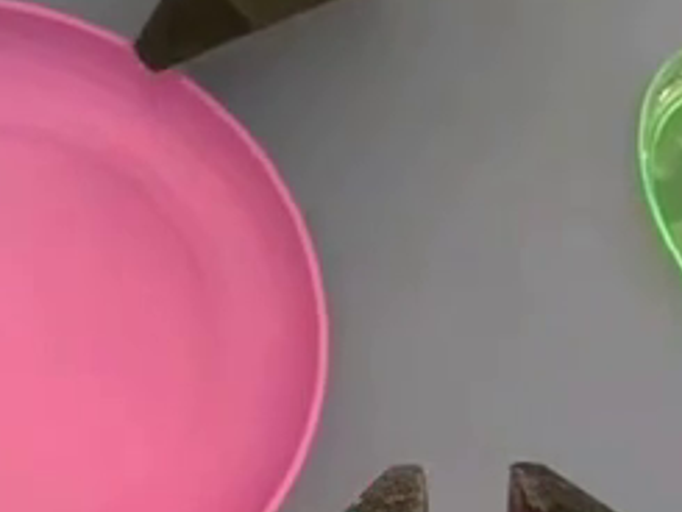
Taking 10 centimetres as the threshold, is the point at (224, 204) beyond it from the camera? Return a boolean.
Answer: true
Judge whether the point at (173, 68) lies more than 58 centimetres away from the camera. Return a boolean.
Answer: false
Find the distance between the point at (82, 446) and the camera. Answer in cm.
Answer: The point at (82, 446) lies at roughly 25.9 centimetres from the camera.
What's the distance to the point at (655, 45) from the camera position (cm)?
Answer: The camera is separated from the point at (655, 45) by 43.5 centimetres.
